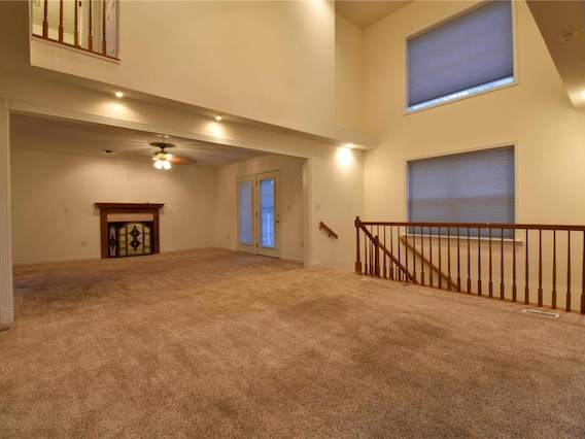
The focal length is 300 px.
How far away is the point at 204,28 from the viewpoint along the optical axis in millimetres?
4339

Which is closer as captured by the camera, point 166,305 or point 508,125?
point 166,305

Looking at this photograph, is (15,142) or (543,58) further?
(15,142)

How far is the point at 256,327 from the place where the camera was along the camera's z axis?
2907mm

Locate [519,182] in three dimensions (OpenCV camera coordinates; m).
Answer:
(3.87, -0.62, 5.00)

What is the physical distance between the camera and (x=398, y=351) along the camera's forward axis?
2334 millimetres

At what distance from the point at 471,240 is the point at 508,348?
371 centimetres

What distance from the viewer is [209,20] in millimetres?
4381

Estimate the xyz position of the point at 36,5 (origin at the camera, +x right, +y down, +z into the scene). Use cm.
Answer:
(-496, -414, 581)

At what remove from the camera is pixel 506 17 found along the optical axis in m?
5.19

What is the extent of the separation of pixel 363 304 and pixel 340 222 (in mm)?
3395

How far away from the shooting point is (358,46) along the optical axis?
7.55 m

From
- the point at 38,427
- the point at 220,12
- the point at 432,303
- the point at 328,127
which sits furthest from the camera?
the point at 328,127

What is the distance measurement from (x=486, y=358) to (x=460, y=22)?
6.39 meters

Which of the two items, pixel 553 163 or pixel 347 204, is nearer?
pixel 553 163

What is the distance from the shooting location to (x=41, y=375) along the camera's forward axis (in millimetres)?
2089

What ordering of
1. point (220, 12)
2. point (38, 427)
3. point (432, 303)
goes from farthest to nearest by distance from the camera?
1. point (220, 12)
2. point (432, 303)
3. point (38, 427)

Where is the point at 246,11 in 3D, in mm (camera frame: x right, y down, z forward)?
(-735, -3351, 4798)

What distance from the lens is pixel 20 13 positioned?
2.21 meters

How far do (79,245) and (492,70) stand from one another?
387 inches

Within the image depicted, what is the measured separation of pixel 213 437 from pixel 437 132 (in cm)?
638

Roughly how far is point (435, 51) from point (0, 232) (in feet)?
25.4

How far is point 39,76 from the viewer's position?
3373mm
